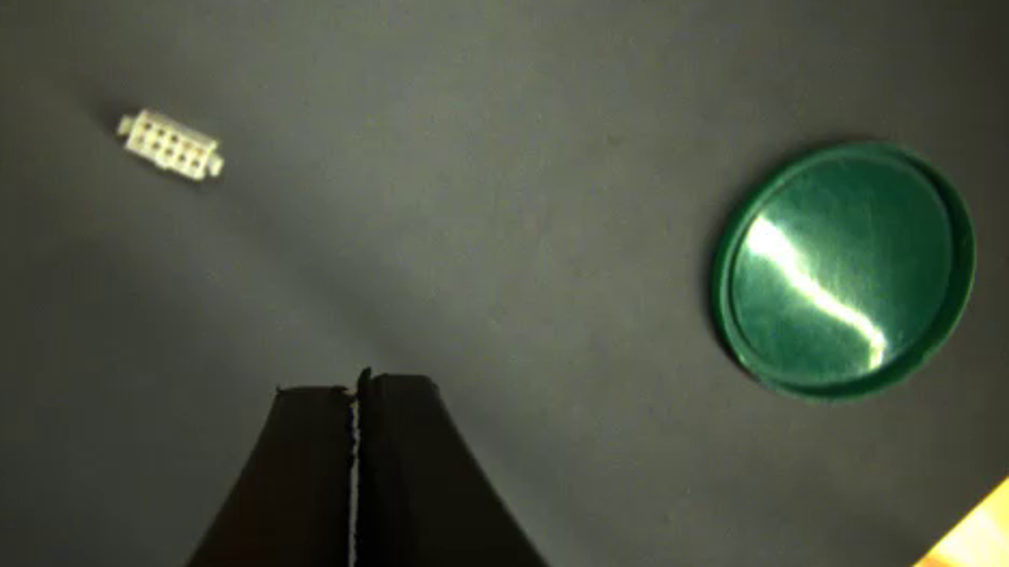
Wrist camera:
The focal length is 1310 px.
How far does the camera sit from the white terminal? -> About 328mm
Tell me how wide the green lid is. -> About 72mm
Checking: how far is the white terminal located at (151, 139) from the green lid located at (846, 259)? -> About 186mm
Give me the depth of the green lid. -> About 353mm
